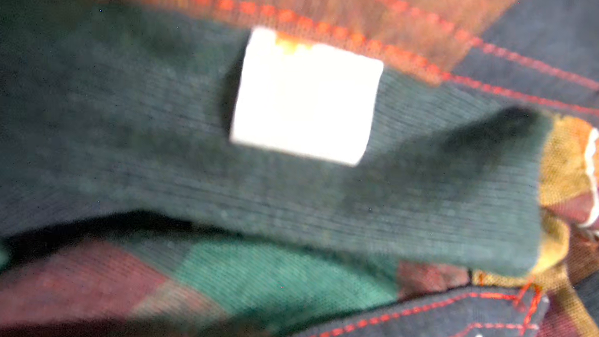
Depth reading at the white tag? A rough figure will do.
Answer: 6cm
